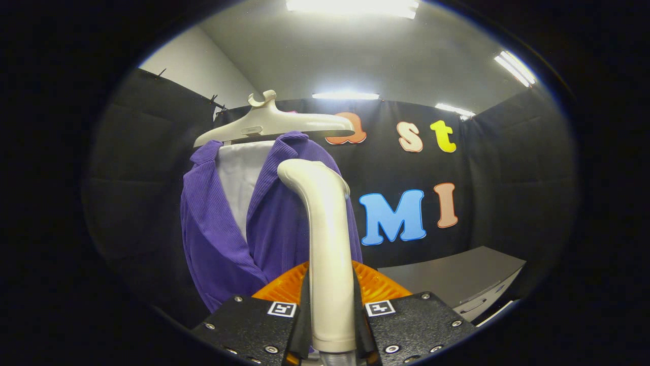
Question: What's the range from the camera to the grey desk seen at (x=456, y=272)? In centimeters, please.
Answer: Around 34.7 centimeters

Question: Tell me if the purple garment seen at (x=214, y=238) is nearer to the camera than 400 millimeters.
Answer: Yes

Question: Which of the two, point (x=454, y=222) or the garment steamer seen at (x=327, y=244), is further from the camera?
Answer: Point (x=454, y=222)

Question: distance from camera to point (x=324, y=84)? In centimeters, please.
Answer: Around 229.2 centimeters

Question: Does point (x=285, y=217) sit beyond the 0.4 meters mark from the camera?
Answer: No

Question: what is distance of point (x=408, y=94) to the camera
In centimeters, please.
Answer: Around 233.3 centimeters

